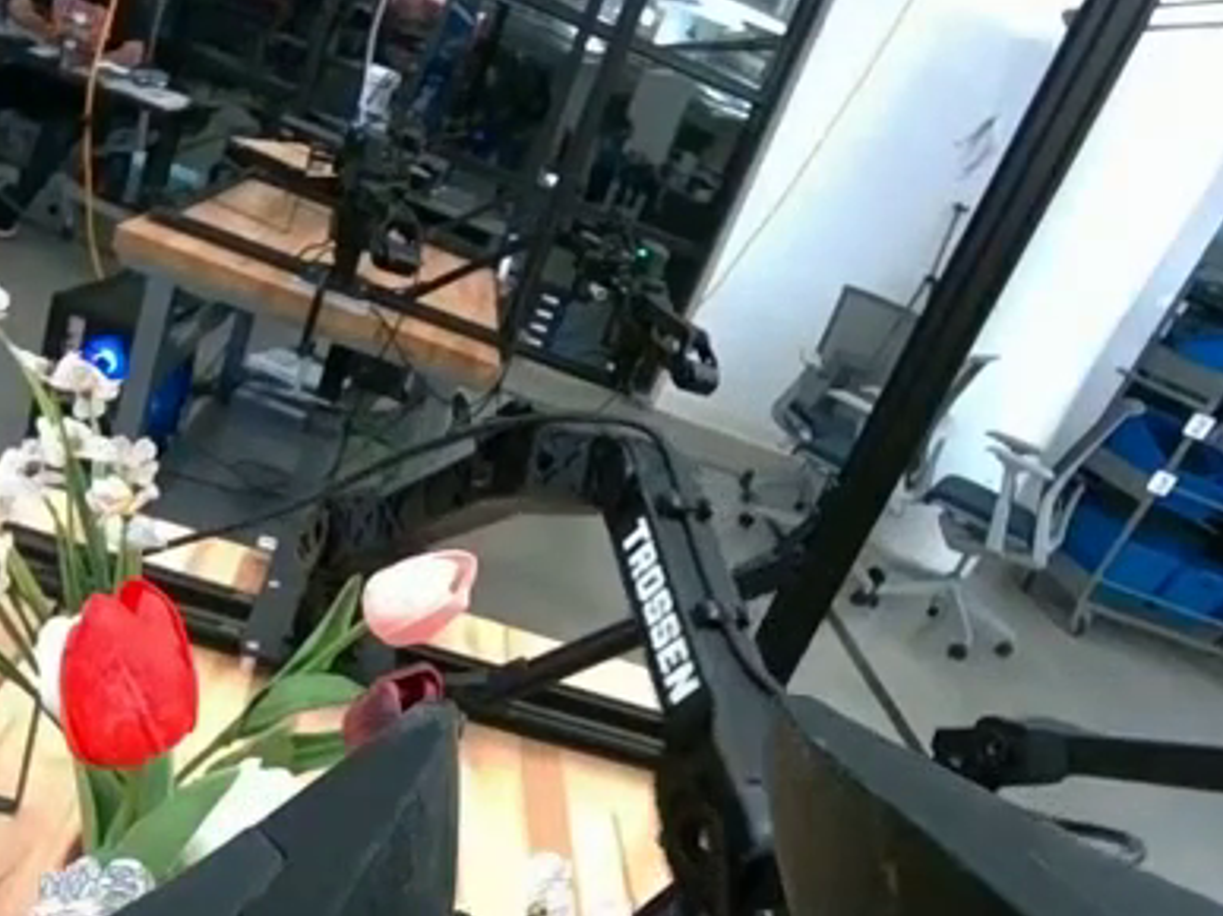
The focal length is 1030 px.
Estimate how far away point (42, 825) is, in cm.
61.0
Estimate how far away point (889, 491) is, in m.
0.804
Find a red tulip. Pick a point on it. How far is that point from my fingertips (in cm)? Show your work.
Where the fingertips would meet: pixel (623, 745), depth ≈ 11.0 cm
Red tulip: pixel (124, 671), depth ≈ 25.3 cm
Forward = object depth - fingertip depth = 25.3 - 11.0 = 14.3 cm
Right of the fingertips ≈ -11.0 cm
Down from the fingertips ≈ 0.7 cm
Distance = sqrt(forward^2 + right^2 + down^2) = sqrt(14.3^2 + (-11.0)^2 + 0.7^2) = 18.1 cm
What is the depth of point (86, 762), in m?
0.259
